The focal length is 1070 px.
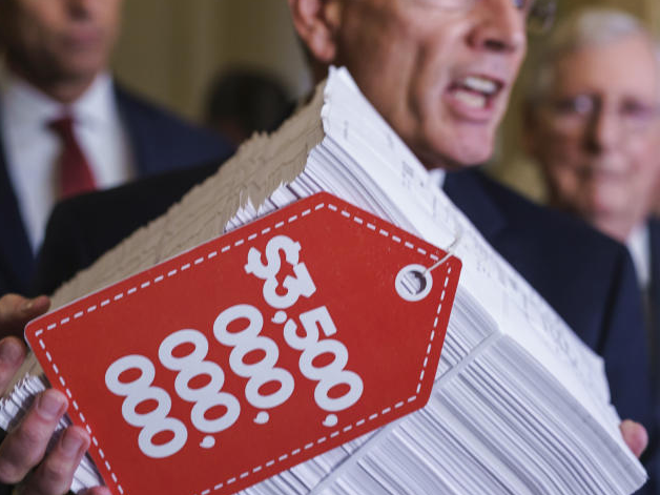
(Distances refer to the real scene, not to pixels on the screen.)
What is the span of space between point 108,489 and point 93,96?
4.53ft

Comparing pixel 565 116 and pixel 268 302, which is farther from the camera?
pixel 565 116

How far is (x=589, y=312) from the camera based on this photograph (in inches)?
52.2

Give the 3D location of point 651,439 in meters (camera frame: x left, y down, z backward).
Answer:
(-0.40, 0.24, -1.31)

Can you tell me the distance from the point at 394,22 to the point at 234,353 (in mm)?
502

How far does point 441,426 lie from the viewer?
826mm

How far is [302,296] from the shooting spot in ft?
2.59

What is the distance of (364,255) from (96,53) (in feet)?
4.59

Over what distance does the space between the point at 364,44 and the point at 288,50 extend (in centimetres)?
420

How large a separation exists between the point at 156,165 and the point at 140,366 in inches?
50.2

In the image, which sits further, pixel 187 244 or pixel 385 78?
pixel 385 78

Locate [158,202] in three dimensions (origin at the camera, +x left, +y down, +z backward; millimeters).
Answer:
(218, -57, -1373)

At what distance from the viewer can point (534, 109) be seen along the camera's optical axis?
95.5 inches

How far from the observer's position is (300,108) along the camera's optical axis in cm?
111

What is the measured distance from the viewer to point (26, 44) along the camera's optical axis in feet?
6.73

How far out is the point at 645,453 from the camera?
1324mm

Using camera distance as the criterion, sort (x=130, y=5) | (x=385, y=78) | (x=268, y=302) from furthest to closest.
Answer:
(x=130, y=5)
(x=385, y=78)
(x=268, y=302)

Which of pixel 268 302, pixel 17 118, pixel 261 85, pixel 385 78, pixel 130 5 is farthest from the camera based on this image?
pixel 130 5

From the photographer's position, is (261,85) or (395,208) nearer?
(395,208)

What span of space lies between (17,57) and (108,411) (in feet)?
4.62

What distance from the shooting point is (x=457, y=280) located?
0.79 metres

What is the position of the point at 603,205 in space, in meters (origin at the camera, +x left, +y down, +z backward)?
(-0.58, -0.09, -2.25)

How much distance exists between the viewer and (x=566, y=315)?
131 cm
